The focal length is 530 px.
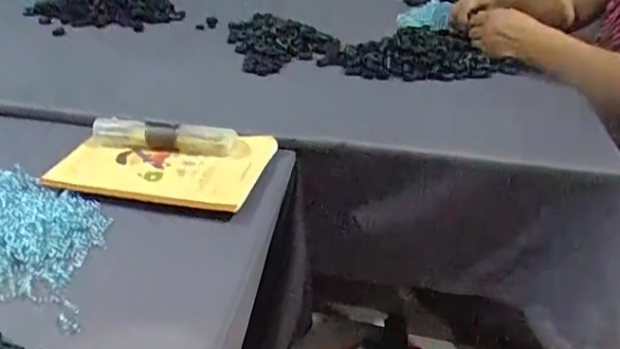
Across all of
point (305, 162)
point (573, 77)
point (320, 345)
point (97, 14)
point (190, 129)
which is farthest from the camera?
point (97, 14)

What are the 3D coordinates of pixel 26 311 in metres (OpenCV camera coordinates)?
(-0.218, 0.105, 0.405)

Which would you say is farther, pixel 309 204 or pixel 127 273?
pixel 309 204

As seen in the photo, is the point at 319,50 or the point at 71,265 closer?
the point at 71,265

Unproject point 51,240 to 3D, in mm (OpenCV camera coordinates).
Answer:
(-228, 58, 467)

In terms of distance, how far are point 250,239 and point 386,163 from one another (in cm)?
21.1

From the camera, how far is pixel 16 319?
401 mm

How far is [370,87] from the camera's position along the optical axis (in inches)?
33.54

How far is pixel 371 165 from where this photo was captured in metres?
0.635

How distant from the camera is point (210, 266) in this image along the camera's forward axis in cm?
46.3

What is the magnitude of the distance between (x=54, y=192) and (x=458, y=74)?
0.574 m

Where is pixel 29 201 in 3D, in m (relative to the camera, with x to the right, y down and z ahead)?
(-0.268, 0.026, 0.507)

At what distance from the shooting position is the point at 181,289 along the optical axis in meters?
0.449

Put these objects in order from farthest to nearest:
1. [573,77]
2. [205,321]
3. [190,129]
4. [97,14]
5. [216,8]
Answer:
[216,8] > [97,14] > [573,77] > [190,129] > [205,321]

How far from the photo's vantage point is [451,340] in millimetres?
853

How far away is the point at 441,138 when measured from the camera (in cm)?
105.1

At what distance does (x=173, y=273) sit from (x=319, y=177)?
0.879ft

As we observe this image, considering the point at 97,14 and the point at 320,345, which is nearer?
the point at 320,345

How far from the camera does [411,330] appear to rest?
861 mm

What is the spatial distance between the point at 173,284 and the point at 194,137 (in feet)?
0.617

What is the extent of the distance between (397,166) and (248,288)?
254 mm

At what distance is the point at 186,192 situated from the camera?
20.59 inches

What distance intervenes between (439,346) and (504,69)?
1.452ft
